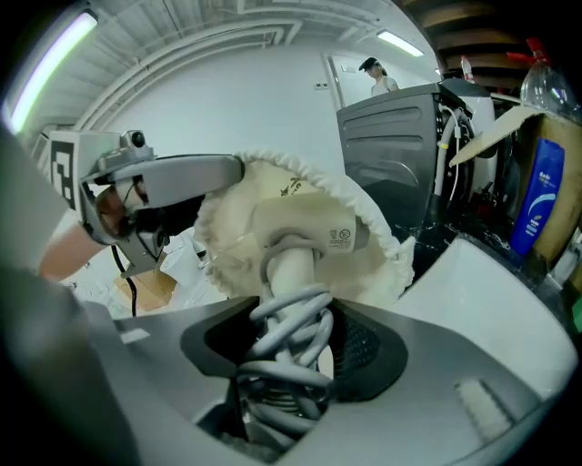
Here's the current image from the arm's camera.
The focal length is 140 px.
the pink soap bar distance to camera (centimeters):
no pink soap bar visible
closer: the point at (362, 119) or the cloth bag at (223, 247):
cloth bag at (223, 247)
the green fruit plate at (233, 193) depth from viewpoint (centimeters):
not in frame
